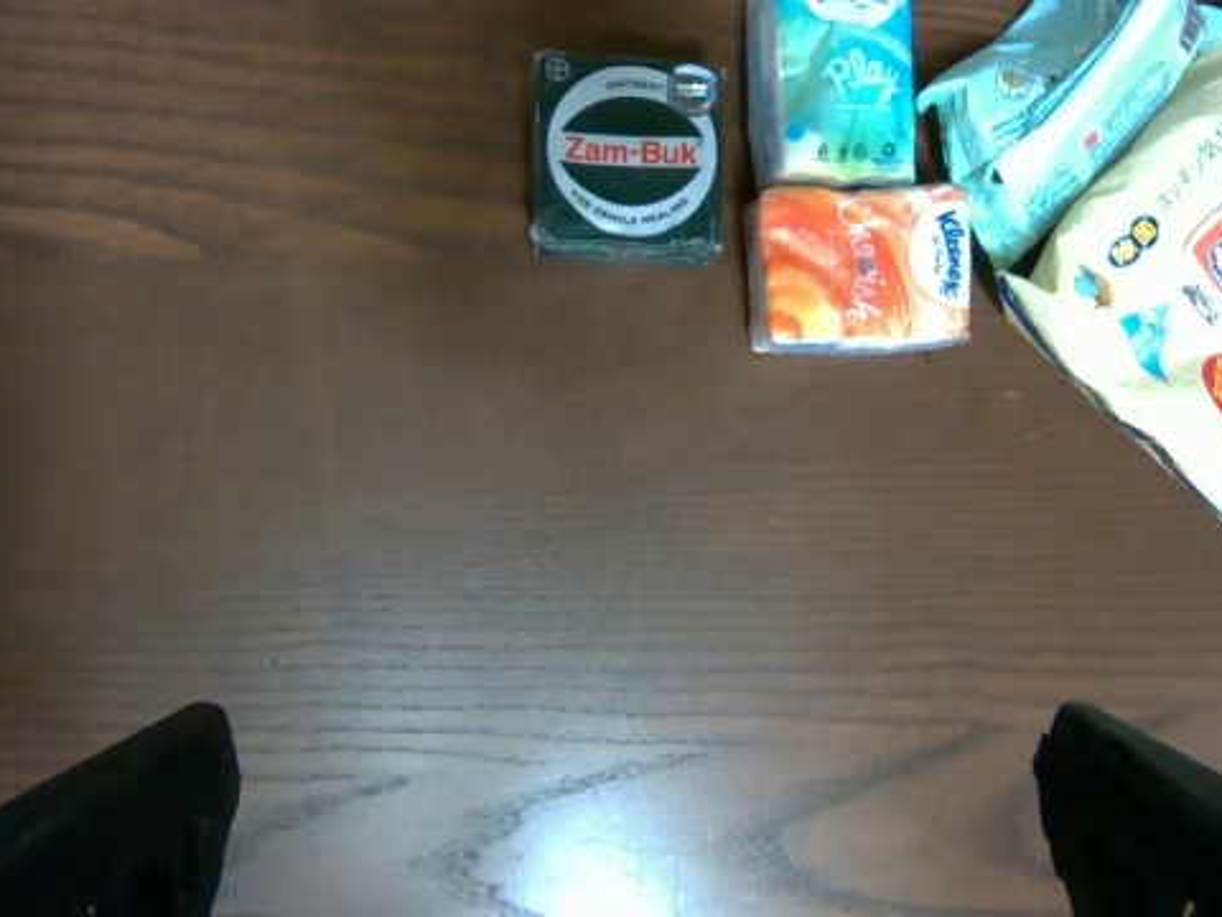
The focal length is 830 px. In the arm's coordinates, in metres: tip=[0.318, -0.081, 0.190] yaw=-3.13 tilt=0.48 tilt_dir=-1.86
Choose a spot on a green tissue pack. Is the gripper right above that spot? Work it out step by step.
Green tissue pack: at (831, 82)
Spot straight below the gripper: (542, 554)
Error right in the image ≈ 0.090 m
Error up in the image ≈ 0.158 m
Image right, in the arm's axes = (cos(yaw), sin(yaw)) = (cos(-3.13), sin(-3.13)) = (-1.000, -0.012)
Image up, in the arm's axes = (-sin(yaw), cos(yaw)) = (0.012, -1.000)
Move = error right × image right + error up × image up = 0.090 × (-1.000, -0.012) + 0.158 × (0.012, -1.000) = (-0.088, -0.159) m
Target = tip + move = (0.318, -0.081) + (-0.088, -0.159) = (0.230, -0.240) m
Length of the move = √((-0.088)² + (-0.159)²) = 0.182 m
Lined up (within 0.02 m)? 0.182 ≥ 0.02, so no
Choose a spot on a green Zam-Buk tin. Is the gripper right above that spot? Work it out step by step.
Green Zam-Buk tin: at (627, 159)
Spot straight below the gripper: (542, 554)
Error right in the image ≈ 0.025 m
Error up in the image ≈ 0.133 m
Image right, in the arm's axes = (cos(yaw), sin(yaw)) = (cos(-3.13), sin(-3.13)) = (-1.000, -0.012)
Image up, in the arm's axes = (-sin(yaw), cos(yaw)) = (0.012, -1.000)
Move = error right × image right + error up × image up = 0.025 × (-1.000, -0.012) + 0.133 × (0.012, -1.000) = (-0.023, -0.133) m
Target = tip + move = (0.318, -0.081) + (-0.023, -0.133) = (0.295, -0.214) m
Length of the move = √((-0.023)² + (-0.133)²) = 0.135 m
Lined up (within 0.02 m)? 0.135 ≥ 0.02, so no
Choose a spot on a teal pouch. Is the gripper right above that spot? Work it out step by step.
Teal pouch: at (1073, 115)
Spot straight below the gripper: (542, 554)
Error right in the image ≈ 0.172 m
Error up in the image ≈ 0.150 m
Image right, in the arm's axes = (cos(yaw), sin(yaw)) = (cos(-3.13), sin(-3.13)) = (-1.000, -0.012)
Image up, in the arm's axes = (-sin(yaw), cos(yaw)) = (0.012, -1.000)
Move = error right × image right + error up × image up = 0.172 × (-1.000, -0.012) + 0.150 × (0.012, -1.000) = (-0.170, -0.152) m
Target = tip + move = (0.318, -0.081) + (-0.170, -0.152) = (0.148, -0.233) m
Length of the move = √((-0.170)² + (-0.152)²) = 0.228 m
Lined up (within 0.02 m)? 0.228 ≥ 0.02, so no
